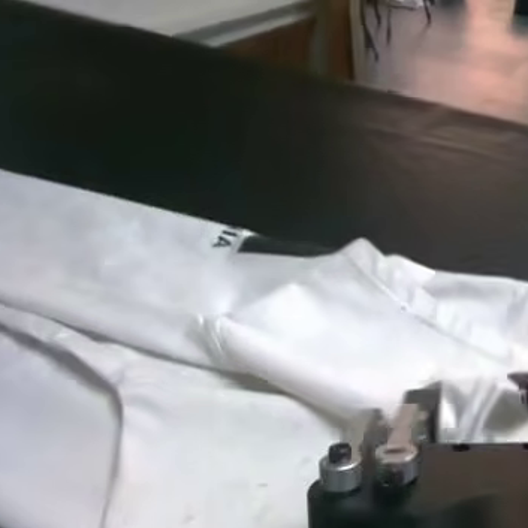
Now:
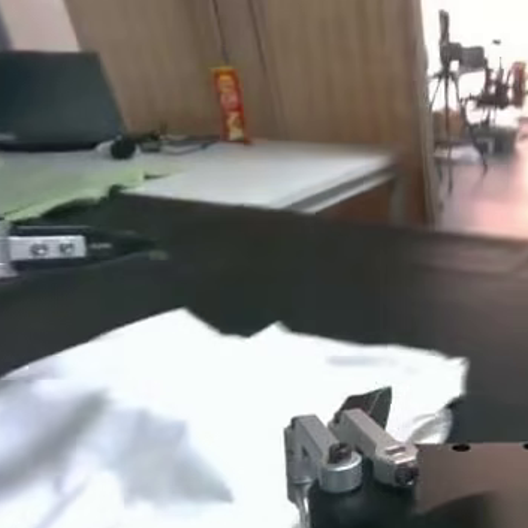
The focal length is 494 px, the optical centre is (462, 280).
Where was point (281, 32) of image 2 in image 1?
out of view
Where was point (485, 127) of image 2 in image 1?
out of view
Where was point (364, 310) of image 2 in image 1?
[255, 157]
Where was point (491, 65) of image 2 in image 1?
out of view
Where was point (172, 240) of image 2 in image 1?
[41, 57]
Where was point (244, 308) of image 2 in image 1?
[127, 144]
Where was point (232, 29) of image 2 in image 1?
out of view
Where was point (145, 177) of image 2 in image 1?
out of view
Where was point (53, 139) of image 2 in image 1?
out of view
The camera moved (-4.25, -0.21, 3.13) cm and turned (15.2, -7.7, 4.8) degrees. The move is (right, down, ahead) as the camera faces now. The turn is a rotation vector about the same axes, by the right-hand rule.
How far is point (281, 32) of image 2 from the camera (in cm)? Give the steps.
Same point in image 1: out of view, so can't triangulate
Estimated depth: about 147.2 cm
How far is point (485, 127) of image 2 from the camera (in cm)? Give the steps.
Same point in image 1: out of view, so can't triangulate
Estimated depth: about 518.5 cm
